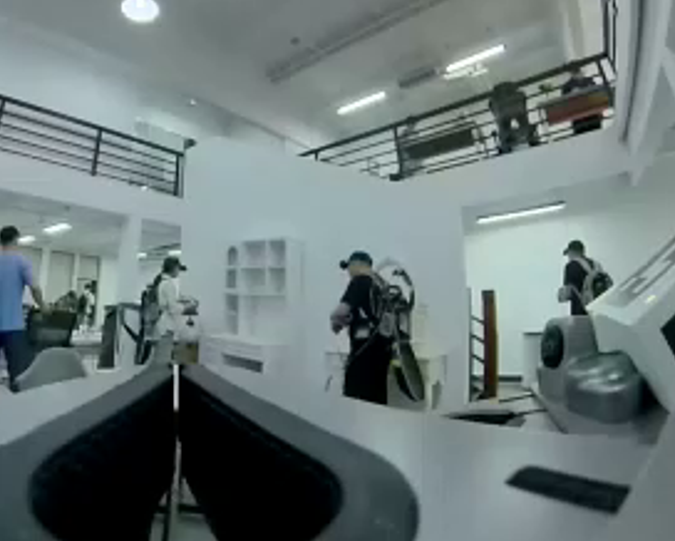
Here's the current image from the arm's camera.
Looking through the camera, the spot at pixel <388, 21> is about 5.30 metres away.
From where the picture was taken, the spot at pixel <460, 343> is about 3.47 metres away.
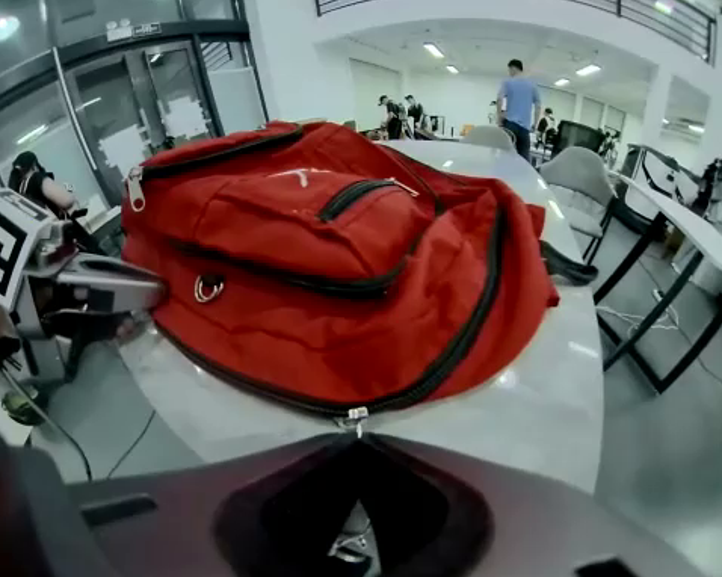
Looking through the camera, the black track at <478, 316> is about 0.13 metres away.
From where the picture was taken, the spot at pixel <416, 426> is about 0.10 metres away.
